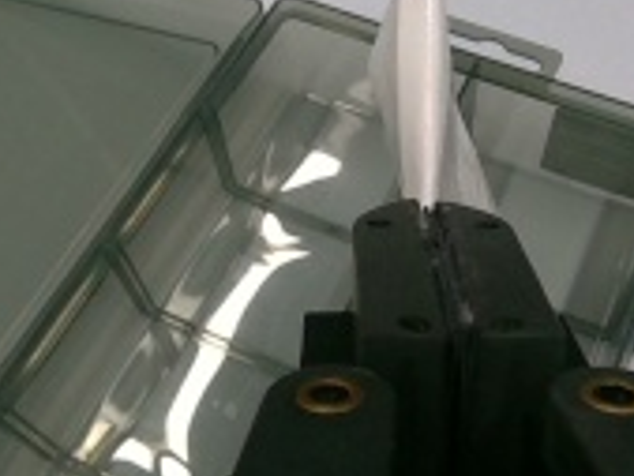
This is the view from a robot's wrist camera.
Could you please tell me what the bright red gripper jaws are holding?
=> The jaws are black; they hold something whitish and thin.
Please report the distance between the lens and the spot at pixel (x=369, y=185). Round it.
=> Approx. 26 cm
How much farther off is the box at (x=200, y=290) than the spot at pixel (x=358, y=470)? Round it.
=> Approx. 18 cm
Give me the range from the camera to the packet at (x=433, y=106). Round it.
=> Approx. 13 cm
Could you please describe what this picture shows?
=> A black gripper holds a thin, whitish, translucent item above a clear plastic box divided into compartments.
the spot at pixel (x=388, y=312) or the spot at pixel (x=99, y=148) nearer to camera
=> The spot at pixel (x=388, y=312)
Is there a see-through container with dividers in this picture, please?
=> Yes, there is.
